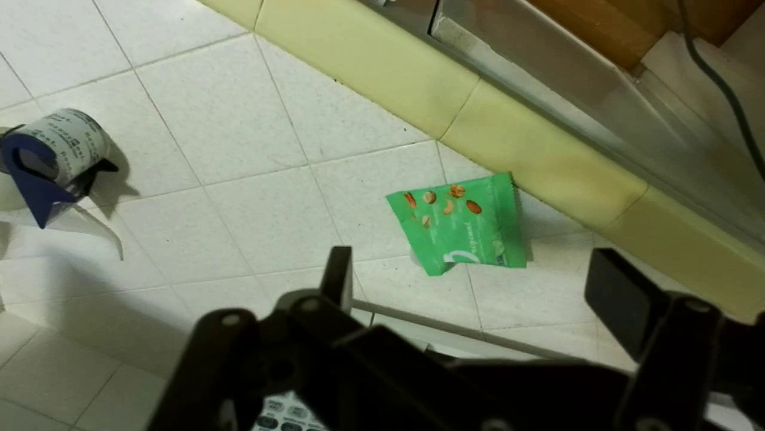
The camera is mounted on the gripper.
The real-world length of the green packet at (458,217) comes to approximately 9.6 centimeters.
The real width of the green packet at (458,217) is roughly 6.7 centimeters.
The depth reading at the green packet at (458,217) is 35.8 centimeters.
